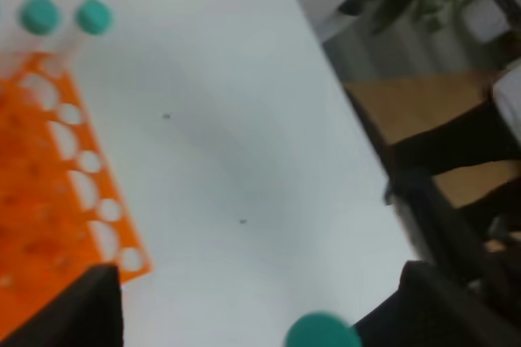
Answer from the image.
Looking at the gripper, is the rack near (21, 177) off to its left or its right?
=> left
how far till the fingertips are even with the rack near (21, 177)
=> 0.196 m from the fingertips.
